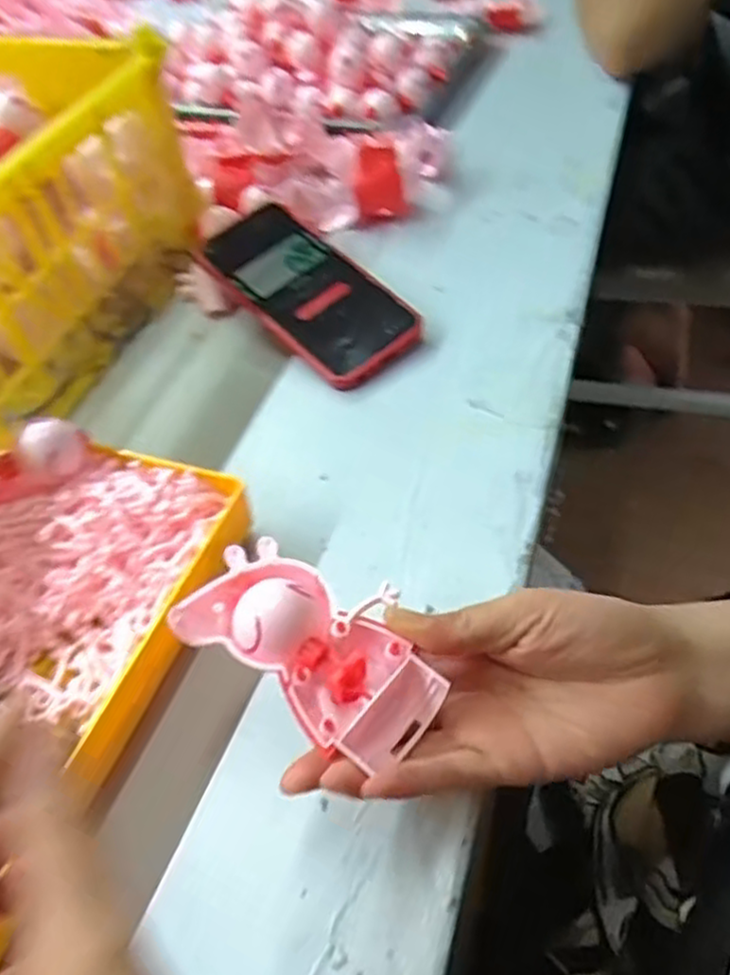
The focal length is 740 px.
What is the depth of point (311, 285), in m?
0.497
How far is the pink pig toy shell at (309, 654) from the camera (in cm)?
29.5
